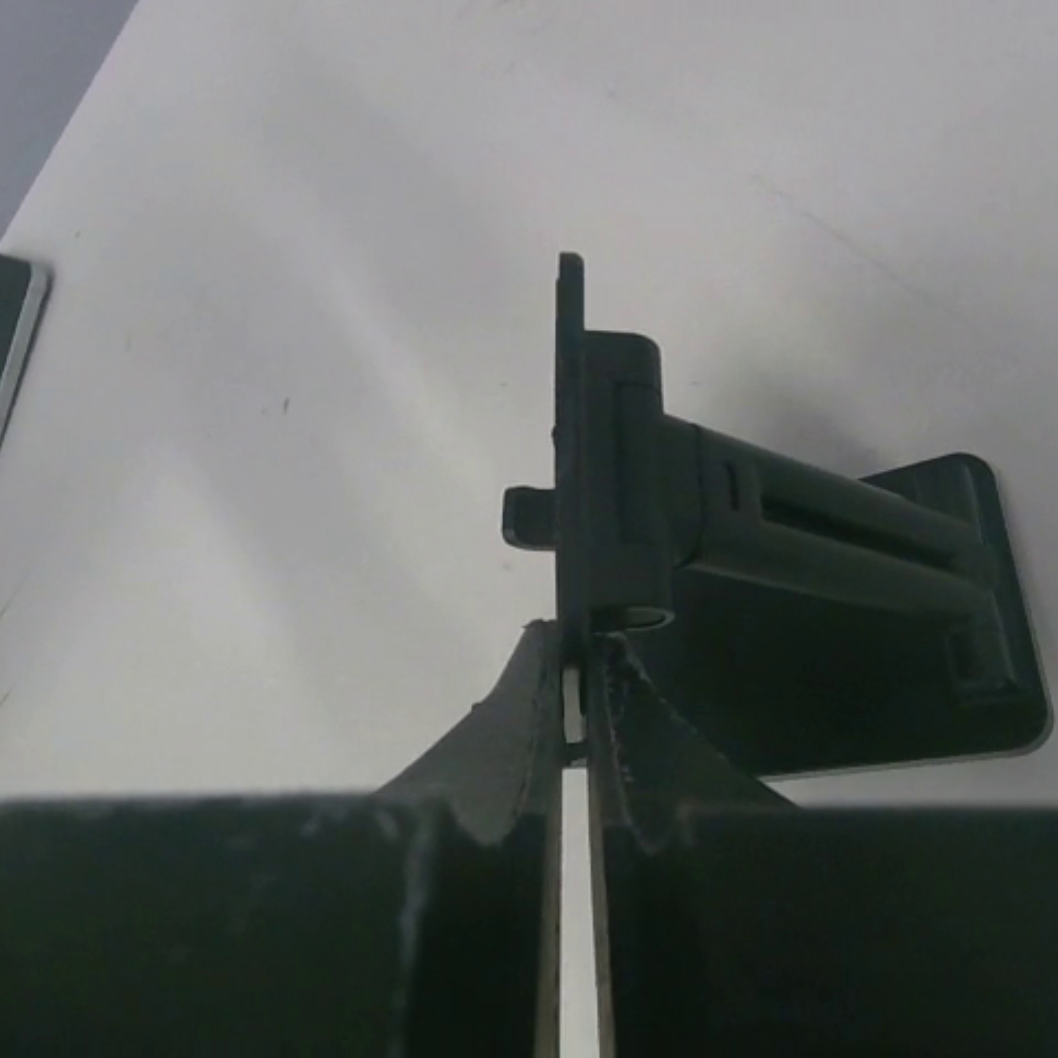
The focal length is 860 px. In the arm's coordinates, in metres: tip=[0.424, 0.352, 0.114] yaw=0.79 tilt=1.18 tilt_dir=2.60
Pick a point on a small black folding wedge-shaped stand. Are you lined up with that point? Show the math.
Small black folding wedge-shaped stand: at (770, 616)
Where the gripper would land if lowered vertically: (751, 675)
Error right in the picture ≈ 0.006 m
Error up in the picture ≈ 0.015 m
Picture right, in the arm's axes = (cos(yaw), sin(yaw)) = (cos(0.79), sin(0.79)) = (0.704, 0.710)
Picture up, in the arm's axes = (-sin(yaw), cos(yaw)) = (-0.710, 0.704)
Move = error right × picture right + error up × picture up = 0.006 × (0.704, 0.710) + 0.015 × (-0.710, 0.704) = (-0.006, 0.015) m
Target = tip + move = (0.424, 0.352) + (-0.006, 0.015) = (0.418, 0.367) m
Distance to move = √((-0.006)² + 0.015²) = 0.016 m
Lined up (within 0.02 m)? 0.016 < 0.02, so yes
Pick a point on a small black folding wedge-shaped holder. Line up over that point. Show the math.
Small black folding wedge-shaped holder: at (834, 622)
Where the gripper would land if lowered vertically: (751, 675)
Error right in the picture ≈ 0.023 m
Error up in the picture ≈ 0.011 m
Picture right, in the arm's axes = (cos(yaw), sin(yaw)) = (cos(0.79), sin(0.79)) = (0.704, 0.710)
Picture up, in the arm's axes = (-sin(yaw), cos(yaw)) = (-0.710, 0.704)
Move = error right × picture right + error up × picture up = 0.023 × (0.704, 0.710) + 0.011 × (-0.710, 0.704) = (0.008, 0.024) m
Target = tip + move = (0.424, 0.352) + (0.008, 0.024) = (0.432, 0.376) m
Distance to move = √(0.008² + 0.024²) = 0.025 m
Already lined up (within 0.02 m)? 0.025 ≥ 0.02, so no
